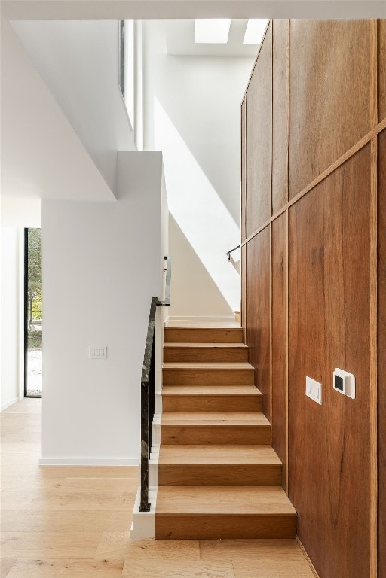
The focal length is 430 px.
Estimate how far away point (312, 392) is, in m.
2.145
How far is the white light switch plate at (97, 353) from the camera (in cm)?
380.7
